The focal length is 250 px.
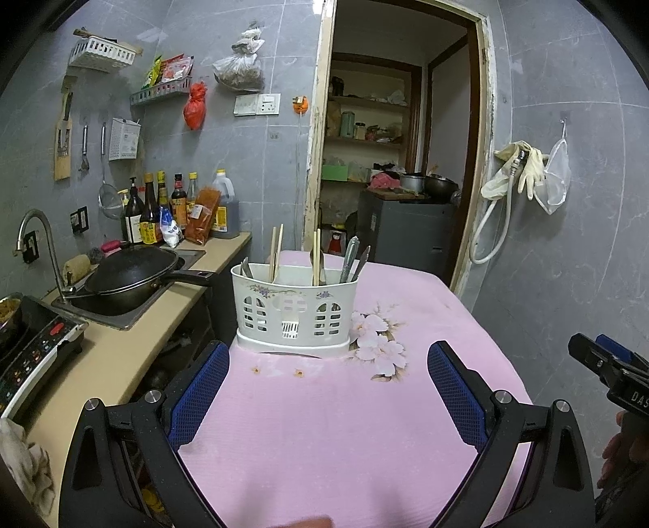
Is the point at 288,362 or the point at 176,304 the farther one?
the point at 176,304

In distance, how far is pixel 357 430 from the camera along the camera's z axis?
0.257 m

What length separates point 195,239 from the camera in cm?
78.1

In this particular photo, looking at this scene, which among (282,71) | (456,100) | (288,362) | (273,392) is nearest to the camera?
(273,392)

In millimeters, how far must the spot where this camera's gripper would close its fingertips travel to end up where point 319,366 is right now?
249

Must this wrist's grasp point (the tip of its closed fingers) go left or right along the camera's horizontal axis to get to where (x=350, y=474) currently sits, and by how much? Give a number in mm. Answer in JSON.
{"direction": "right", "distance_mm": 26}

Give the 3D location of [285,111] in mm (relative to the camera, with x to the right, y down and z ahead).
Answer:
(-144, -586, 752)

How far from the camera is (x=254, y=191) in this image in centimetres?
87.7

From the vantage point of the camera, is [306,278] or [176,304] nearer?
[306,278]

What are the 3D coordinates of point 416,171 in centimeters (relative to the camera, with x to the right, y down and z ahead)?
(79.1, -89.7, 193.9)

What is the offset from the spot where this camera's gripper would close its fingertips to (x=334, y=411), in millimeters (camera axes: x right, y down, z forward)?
(11, 140, 153)

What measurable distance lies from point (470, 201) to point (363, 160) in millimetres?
1349

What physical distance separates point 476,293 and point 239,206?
113.9cm

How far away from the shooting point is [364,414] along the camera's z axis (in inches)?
11.05

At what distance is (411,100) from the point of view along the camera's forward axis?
5.533 feet

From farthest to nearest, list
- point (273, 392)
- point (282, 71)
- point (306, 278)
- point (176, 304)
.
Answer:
point (282, 71) → point (176, 304) → point (306, 278) → point (273, 392)

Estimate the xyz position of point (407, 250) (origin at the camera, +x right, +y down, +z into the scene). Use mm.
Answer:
(471, -137, 1377)

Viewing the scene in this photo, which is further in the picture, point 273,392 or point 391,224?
point 391,224

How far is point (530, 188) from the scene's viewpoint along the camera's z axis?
591 millimetres

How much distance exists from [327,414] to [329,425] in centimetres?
1.7

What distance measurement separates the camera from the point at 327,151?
201.8cm

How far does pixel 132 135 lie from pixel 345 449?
3.587 feet

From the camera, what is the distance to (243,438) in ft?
0.756

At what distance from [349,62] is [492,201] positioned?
5.826 feet

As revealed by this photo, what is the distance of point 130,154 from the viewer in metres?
0.631

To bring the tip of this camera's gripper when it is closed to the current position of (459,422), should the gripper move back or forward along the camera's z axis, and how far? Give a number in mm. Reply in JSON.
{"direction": "back", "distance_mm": 61}

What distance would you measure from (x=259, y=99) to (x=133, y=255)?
2.212ft
